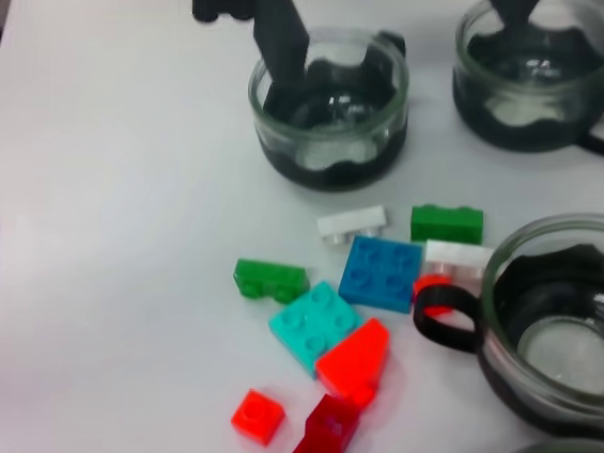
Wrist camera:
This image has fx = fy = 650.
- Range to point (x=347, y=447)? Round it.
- 0.24 meters
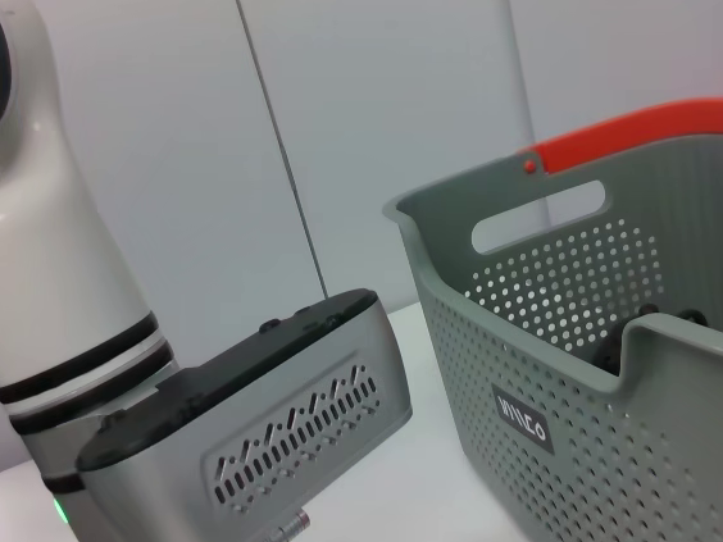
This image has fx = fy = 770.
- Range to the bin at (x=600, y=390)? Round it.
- 0.30 meters
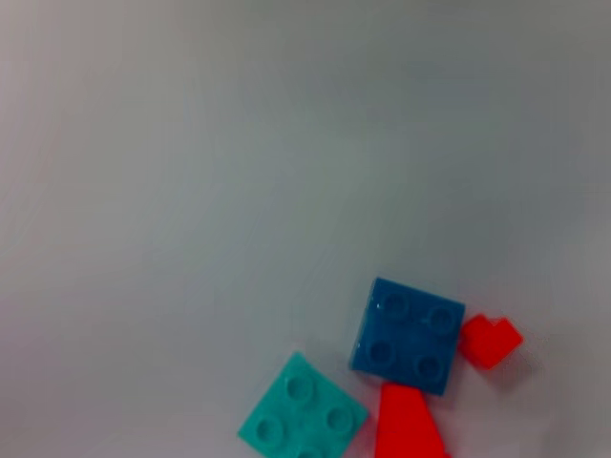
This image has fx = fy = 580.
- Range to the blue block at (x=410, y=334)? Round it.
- 0.19 meters
